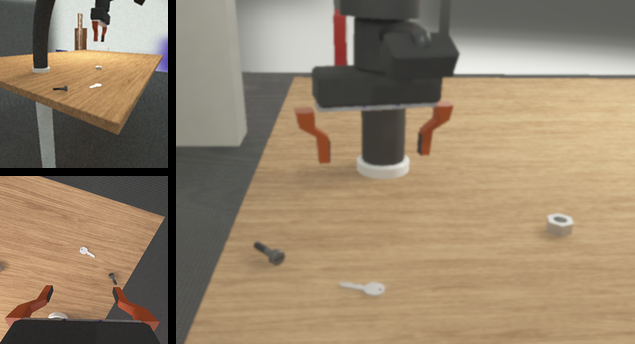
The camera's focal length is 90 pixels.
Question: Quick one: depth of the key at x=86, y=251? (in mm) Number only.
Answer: 290

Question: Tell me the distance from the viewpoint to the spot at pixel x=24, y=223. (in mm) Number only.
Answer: 255

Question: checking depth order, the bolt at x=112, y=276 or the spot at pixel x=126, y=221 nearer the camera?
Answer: spot at pixel x=126, y=221

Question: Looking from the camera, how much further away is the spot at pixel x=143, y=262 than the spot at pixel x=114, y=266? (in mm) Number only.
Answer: 862

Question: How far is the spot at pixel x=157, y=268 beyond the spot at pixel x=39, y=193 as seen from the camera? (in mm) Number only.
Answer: 999

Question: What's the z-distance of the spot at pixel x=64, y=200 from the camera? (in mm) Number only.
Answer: 232

